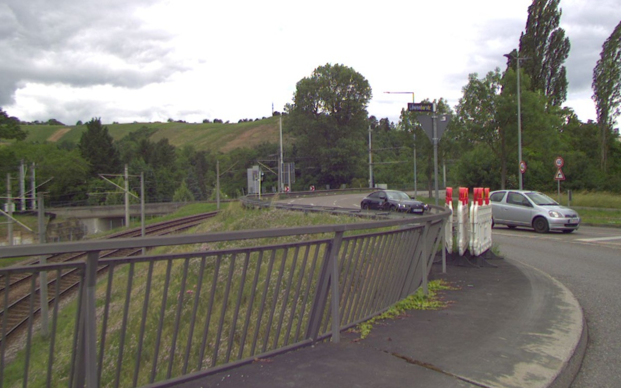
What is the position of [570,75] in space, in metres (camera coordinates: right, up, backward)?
(35.94, 15.84, -74.07)

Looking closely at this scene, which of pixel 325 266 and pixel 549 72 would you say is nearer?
pixel 325 266

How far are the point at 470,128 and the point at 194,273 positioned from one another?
1007 inches

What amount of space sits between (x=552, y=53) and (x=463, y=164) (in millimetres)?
31398

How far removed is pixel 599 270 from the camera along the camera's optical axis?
9.63m

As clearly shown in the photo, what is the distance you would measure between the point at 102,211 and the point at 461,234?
66.0 metres

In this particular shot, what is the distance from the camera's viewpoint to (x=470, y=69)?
3824cm

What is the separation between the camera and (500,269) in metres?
8.43

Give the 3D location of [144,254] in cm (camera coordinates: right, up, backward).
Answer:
(-1152, -407, -3575)

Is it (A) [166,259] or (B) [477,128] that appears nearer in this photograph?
(A) [166,259]

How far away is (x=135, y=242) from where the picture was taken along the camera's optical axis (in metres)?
43.1

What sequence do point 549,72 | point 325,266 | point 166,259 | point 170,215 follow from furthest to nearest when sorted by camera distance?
1. point 549,72
2. point 170,215
3. point 166,259
4. point 325,266

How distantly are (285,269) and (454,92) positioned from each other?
29.5m

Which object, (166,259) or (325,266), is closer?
(325,266)

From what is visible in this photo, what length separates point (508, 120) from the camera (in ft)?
127

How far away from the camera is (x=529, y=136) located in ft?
123

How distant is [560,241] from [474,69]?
85.3 feet

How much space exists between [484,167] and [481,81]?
57.4 ft

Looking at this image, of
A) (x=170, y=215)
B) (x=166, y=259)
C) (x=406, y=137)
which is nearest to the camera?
(x=166, y=259)

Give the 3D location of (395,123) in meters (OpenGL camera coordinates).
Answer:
(8.10, 6.53, -50.04)

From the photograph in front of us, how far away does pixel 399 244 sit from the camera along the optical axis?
19.0 feet

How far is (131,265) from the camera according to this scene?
3339 cm

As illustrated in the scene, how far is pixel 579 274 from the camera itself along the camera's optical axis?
928cm
